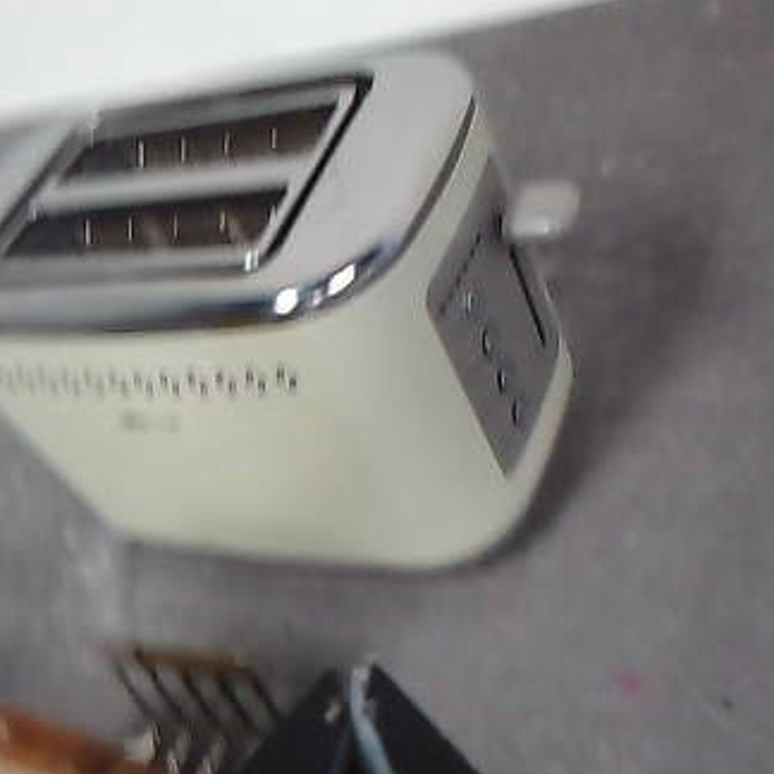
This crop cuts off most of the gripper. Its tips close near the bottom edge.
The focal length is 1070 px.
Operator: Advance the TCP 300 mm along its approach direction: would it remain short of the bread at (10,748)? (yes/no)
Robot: No
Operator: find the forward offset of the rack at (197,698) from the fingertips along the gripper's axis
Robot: Roughly 30.6 cm
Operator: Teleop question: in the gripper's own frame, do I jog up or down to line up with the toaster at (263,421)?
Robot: Down
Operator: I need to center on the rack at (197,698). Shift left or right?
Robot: Left
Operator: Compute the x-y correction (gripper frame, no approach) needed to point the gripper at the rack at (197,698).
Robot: 6.9 cm left, 18.7 cm down
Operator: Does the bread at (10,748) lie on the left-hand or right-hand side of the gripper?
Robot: Left
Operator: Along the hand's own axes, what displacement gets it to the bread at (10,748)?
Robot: 10.7 cm left, 12.6 cm down, 18.1 cm forward
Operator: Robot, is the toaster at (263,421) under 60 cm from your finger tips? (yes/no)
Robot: Yes
